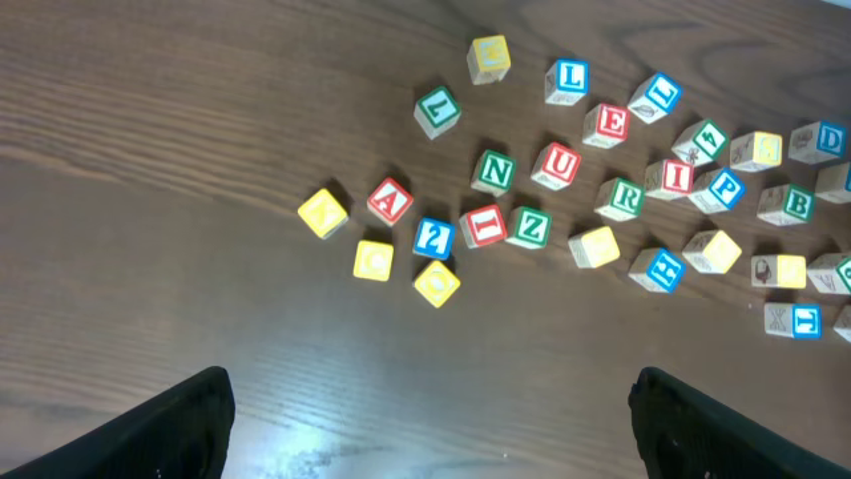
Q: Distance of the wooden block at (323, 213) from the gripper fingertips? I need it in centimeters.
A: 28.3
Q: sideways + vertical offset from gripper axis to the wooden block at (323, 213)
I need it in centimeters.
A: left 8.7, down 6.6
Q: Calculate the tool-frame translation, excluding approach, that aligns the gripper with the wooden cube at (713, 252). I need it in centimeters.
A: right 26.5, down 11.4
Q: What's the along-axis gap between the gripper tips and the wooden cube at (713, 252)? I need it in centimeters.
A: 28.4
